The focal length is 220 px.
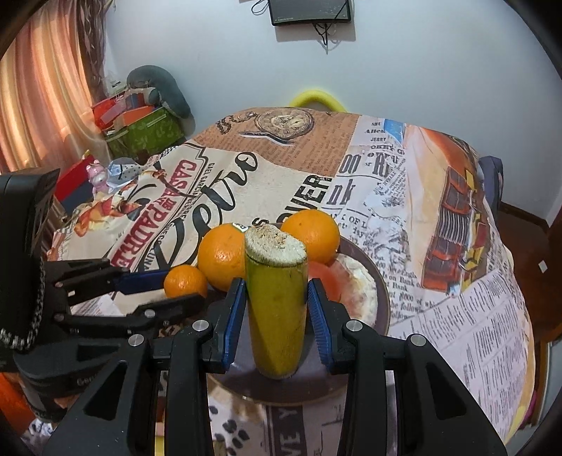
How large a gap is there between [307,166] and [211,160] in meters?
0.187

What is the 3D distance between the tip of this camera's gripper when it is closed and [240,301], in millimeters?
33

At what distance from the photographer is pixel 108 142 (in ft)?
3.747

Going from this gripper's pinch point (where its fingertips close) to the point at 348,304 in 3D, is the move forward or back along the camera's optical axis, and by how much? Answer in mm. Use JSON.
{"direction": "forward", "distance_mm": 44}

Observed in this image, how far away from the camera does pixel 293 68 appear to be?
92.6 centimetres

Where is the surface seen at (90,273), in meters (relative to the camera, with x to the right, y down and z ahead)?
(-0.143, 0.032, 0.122)

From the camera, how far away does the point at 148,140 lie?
116.8cm

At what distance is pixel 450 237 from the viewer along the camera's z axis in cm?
21.3

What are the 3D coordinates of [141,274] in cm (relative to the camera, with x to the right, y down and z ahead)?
(-10.8, 3.4, 15.0)

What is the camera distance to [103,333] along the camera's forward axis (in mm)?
80

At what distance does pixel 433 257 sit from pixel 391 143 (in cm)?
24.0

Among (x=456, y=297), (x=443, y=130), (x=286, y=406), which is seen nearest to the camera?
(x=286, y=406)

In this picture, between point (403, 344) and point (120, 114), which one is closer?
point (403, 344)

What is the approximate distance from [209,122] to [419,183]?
145.5cm

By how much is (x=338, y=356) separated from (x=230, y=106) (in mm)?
1461

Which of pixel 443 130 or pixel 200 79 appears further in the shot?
pixel 200 79

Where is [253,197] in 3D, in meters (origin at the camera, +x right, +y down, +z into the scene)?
(-0.032, -0.053, 0.324)

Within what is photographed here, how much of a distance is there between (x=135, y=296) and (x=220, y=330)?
21.1 centimetres

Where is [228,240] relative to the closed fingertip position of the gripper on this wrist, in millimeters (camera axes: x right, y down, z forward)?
(-42, -30, 58)

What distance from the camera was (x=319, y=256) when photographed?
19.8 centimetres

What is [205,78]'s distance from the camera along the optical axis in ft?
3.573

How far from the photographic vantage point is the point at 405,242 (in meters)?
0.224

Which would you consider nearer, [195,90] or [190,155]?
[190,155]

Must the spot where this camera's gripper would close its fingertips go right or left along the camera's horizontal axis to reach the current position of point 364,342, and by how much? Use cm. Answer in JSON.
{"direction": "right", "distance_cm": 3.0}

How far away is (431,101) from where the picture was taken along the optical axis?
2.471 feet

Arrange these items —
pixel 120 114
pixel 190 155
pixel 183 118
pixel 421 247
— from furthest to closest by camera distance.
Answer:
pixel 183 118 → pixel 120 114 → pixel 190 155 → pixel 421 247

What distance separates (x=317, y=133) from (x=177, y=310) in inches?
16.23
